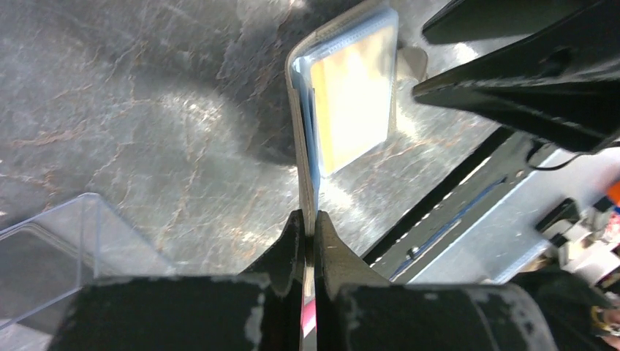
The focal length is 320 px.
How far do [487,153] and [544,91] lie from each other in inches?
9.20

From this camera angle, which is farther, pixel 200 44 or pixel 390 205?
pixel 390 205

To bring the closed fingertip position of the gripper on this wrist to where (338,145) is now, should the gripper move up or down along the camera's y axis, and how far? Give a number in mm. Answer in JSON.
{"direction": "up", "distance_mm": 38}

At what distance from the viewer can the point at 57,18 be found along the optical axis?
4.76 inches

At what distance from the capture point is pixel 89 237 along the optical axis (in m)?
0.18

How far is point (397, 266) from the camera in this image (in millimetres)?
411

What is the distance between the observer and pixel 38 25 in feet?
0.39

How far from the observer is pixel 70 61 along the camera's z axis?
13.0cm

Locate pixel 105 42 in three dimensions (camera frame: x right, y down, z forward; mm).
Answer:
(-88, -57, 132)

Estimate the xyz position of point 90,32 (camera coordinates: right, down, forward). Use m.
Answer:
(-0.092, -0.059, 0.128)

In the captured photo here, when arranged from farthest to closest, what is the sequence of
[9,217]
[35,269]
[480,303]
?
[35,269] → [9,217] → [480,303]

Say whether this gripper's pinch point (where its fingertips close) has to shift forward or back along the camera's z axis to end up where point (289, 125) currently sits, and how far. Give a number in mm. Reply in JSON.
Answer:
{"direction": "forward", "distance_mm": 52}

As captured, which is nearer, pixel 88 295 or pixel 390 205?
pixel 88 295

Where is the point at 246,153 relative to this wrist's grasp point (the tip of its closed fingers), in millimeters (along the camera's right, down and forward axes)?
(-41, -33, 50)

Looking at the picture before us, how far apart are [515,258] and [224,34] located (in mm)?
732

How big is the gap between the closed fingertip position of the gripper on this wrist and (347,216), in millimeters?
148

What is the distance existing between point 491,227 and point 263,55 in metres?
0.45

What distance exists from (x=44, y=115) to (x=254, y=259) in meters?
0.18

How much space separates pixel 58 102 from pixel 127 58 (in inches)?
1.40

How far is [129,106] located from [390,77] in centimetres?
14.4

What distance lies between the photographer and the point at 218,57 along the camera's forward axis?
0.16 m

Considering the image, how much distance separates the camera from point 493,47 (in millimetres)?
237

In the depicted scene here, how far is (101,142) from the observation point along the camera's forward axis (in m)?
0.15

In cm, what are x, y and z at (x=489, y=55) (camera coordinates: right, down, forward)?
(6.7, -4.7, 12.0)

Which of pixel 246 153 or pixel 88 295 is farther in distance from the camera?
pixel 246 153

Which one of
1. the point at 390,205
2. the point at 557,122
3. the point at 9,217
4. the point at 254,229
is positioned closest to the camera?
the point at 557,122

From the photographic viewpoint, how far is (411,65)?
0.675 feet
